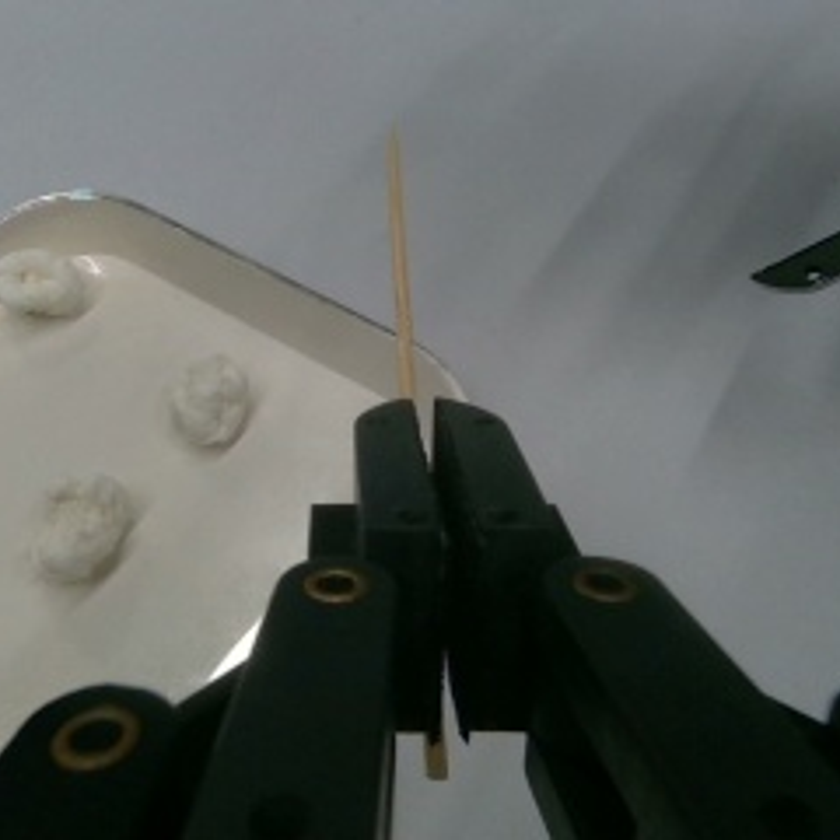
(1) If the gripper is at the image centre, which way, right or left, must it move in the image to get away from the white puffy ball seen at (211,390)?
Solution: right
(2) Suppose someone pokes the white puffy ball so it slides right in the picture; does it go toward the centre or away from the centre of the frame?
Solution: toward the centre
